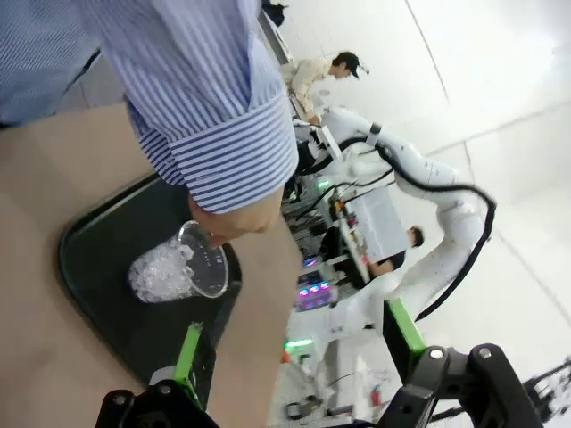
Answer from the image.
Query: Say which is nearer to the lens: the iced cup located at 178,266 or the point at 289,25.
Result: iced cup located at 178,266
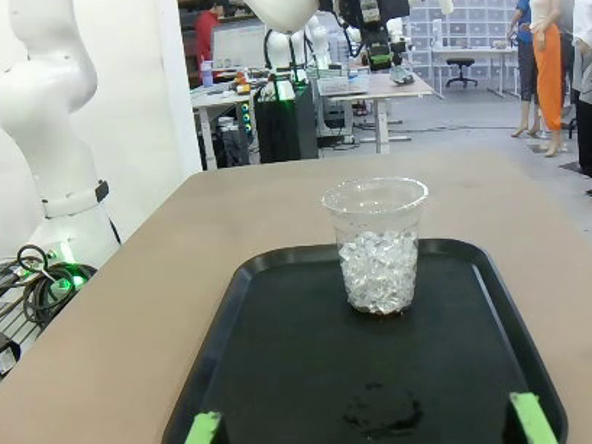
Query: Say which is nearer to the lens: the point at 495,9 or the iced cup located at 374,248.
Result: iced cup located at 374,248
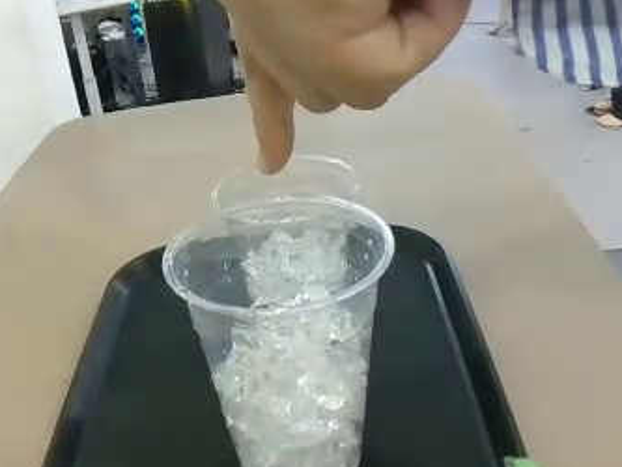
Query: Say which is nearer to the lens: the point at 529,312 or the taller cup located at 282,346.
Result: taller cup located at 282,346
